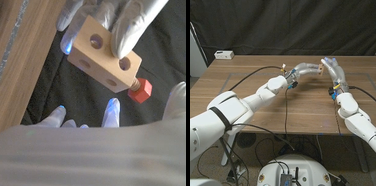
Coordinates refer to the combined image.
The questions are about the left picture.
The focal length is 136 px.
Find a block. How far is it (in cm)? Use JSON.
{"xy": [103, 54], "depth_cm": 11.1}
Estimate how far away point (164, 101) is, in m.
0.65
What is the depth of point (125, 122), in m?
0.62
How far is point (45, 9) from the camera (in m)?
0.35
